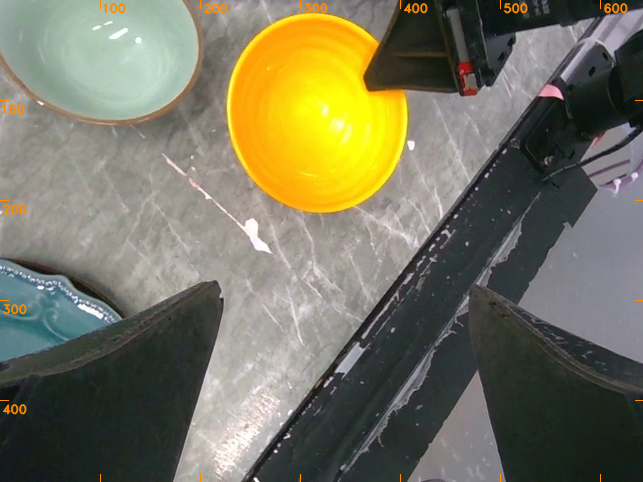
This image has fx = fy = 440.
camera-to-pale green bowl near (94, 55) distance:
30.1 centimeters.
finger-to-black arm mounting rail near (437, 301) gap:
28.4 centimeters.
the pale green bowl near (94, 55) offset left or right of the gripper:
18.2 centimeters to the left.
